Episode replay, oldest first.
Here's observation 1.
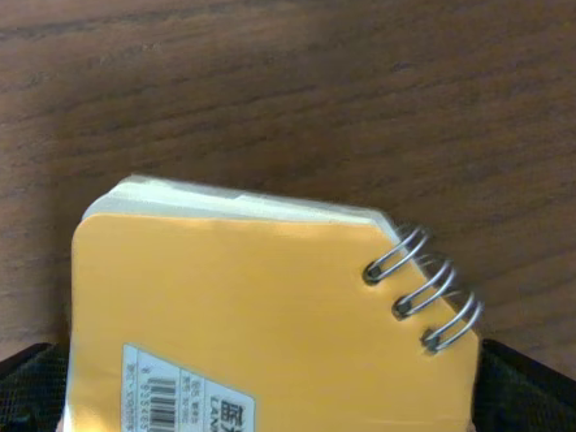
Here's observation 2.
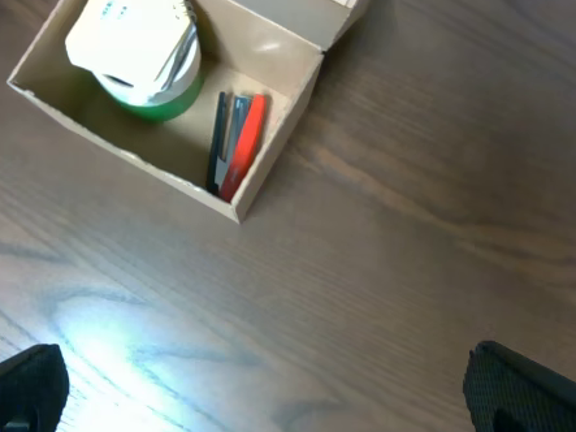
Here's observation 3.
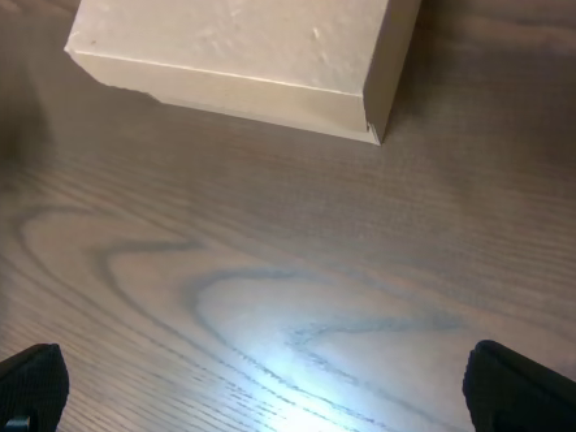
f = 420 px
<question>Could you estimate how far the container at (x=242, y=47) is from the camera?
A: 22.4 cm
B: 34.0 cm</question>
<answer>A</answer>
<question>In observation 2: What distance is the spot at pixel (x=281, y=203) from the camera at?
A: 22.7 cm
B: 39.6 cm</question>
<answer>B</answer>
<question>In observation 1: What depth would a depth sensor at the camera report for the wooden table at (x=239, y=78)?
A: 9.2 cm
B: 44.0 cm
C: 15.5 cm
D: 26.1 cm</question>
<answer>A</answer>
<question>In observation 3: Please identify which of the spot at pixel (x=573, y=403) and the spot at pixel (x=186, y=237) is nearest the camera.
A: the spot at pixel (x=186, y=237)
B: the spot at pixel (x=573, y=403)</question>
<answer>B</answer>
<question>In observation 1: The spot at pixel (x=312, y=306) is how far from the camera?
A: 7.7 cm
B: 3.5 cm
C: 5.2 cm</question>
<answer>A</answer>
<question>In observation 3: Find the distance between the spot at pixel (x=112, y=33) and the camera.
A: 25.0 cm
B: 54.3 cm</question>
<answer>A</answer>
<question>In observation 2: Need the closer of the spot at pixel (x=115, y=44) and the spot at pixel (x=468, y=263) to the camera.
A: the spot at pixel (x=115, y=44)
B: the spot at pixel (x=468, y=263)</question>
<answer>A</answer>
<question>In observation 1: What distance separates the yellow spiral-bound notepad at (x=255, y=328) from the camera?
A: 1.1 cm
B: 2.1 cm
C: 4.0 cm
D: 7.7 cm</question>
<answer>D</answer>
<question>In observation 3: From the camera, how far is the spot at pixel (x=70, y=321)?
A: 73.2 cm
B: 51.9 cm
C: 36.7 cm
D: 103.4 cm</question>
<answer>C</answer>
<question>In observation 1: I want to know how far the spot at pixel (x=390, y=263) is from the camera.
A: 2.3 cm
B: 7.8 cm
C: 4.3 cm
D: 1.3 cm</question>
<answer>B</answer>
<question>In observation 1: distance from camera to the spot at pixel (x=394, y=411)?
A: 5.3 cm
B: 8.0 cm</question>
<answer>B</answer>
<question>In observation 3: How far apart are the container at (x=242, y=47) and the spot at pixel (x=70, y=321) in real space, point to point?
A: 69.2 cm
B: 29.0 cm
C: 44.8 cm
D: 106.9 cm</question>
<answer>B</answer>
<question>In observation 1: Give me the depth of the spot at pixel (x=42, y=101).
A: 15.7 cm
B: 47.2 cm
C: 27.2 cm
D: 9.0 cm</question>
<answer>D</answer>
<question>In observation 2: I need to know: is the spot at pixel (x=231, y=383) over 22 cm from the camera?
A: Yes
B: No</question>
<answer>A</answer>
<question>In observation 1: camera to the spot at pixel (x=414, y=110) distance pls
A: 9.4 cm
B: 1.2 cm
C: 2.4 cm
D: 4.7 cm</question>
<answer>A</answer>
